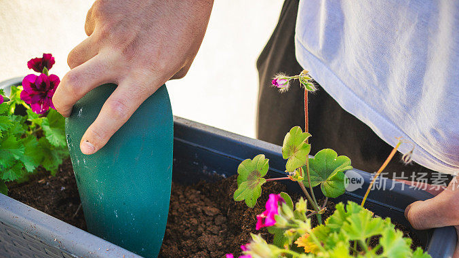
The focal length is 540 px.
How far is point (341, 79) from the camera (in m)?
0.679
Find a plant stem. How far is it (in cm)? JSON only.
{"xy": [307, 159], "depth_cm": 56.4}
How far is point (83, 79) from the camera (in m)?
0.542
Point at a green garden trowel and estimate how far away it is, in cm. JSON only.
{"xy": [126, 172], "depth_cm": 59.9}
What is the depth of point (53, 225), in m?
0.541
